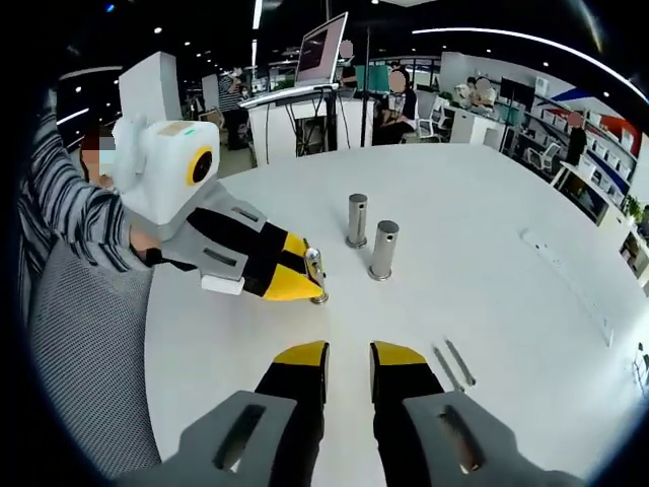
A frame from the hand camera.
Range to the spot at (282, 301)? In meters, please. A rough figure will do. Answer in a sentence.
Looking through the camera, the spot at (282, 301) is about 0.21 m away.
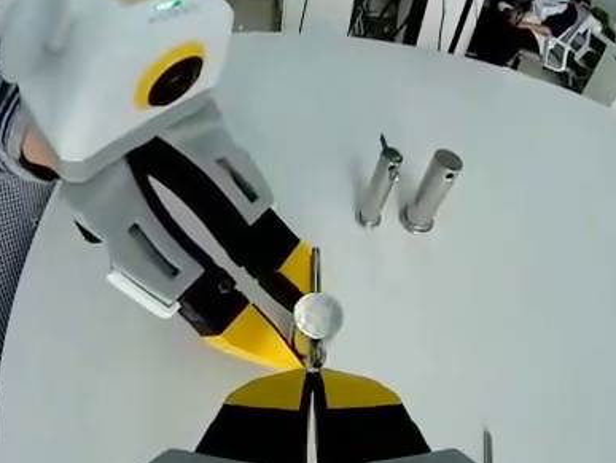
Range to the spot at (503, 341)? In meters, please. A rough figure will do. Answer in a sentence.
Looking through the camera, the spot at (503, 341) is about 0.19 m away.
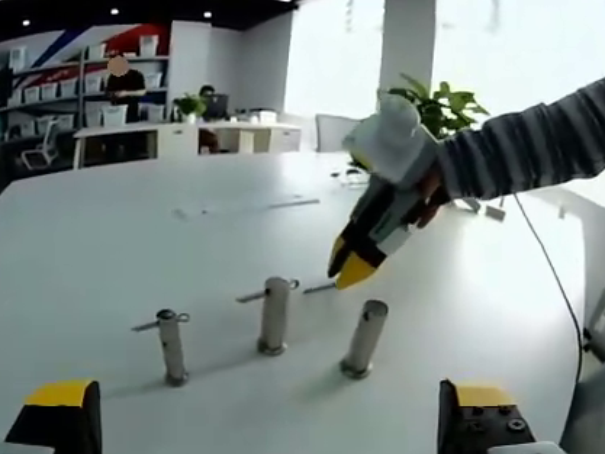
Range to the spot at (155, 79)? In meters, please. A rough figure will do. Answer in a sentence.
Looking through the camera, the spot at (155, 79) is about 4.37 m away.
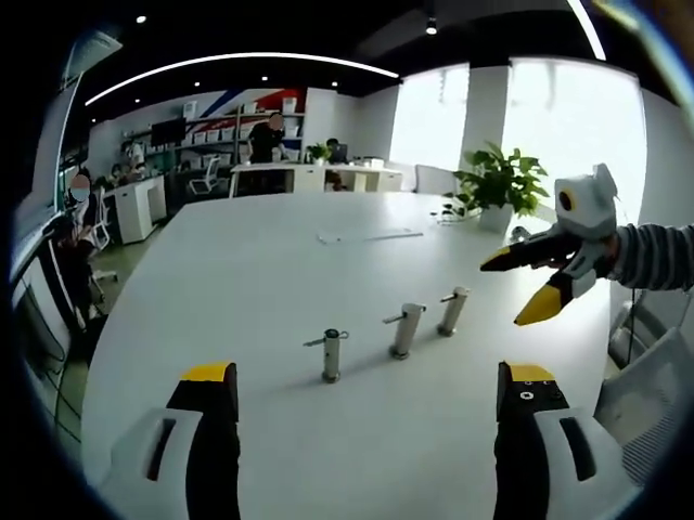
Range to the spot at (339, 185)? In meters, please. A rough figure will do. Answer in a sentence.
Looking through the camera, the spot at (339, 185) is about 3.84 m away.
